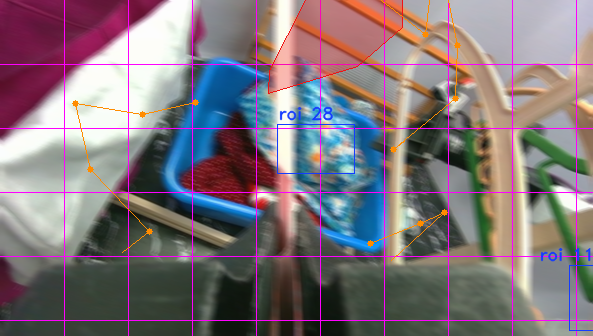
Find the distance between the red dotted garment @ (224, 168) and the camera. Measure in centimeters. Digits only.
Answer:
56.4
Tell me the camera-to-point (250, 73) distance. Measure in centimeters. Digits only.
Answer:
59.7
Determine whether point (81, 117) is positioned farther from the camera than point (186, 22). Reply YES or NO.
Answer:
NO
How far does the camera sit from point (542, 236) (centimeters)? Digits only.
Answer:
28.3
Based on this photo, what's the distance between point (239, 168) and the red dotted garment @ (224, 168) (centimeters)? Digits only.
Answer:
3.8
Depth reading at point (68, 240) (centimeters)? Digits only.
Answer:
24.1
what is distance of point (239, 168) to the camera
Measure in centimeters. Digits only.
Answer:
54.4
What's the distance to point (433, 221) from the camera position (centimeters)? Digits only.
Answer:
80.2
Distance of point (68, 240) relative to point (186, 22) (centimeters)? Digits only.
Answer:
24.7
